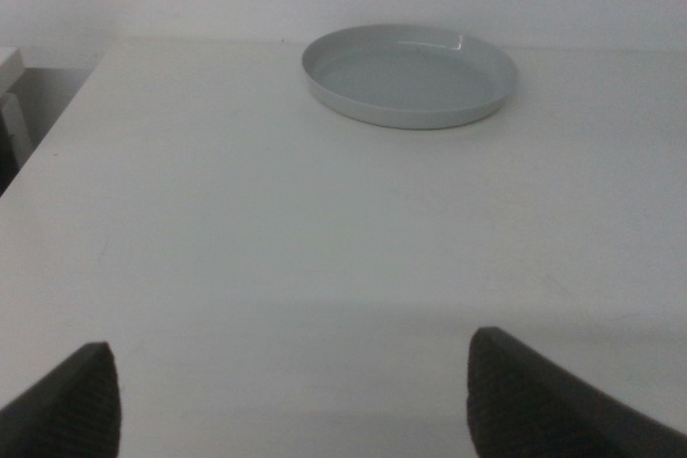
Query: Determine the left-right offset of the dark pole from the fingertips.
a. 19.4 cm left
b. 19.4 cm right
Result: a.
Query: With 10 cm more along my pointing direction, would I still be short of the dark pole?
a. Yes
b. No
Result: a.
